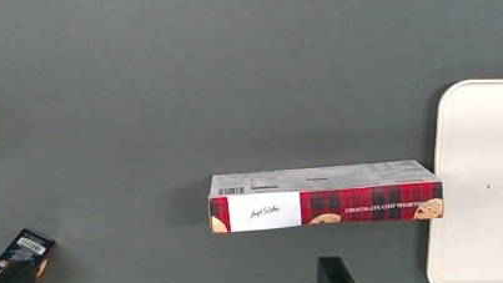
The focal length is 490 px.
The left-right offset of the red cookie box at pixel (326, 196) with respect to the end effector is 13.1cm to the right.
Along the gripper's pointing direction, the red cookie box at pixel (326, 196) lies ahead of the fingertips by 30.7cm.
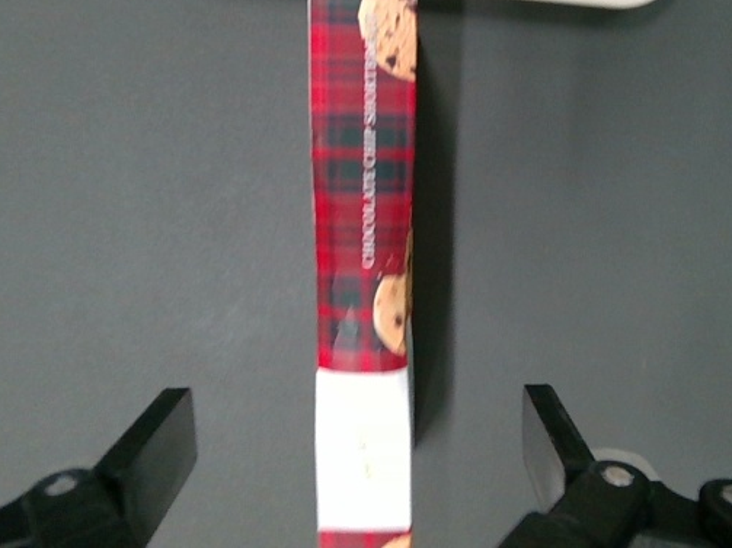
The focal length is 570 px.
Along the gripper's pointing direction, the red cookie box at pixel (363, 259) lies ahead of the fingertips by 5.1cm.
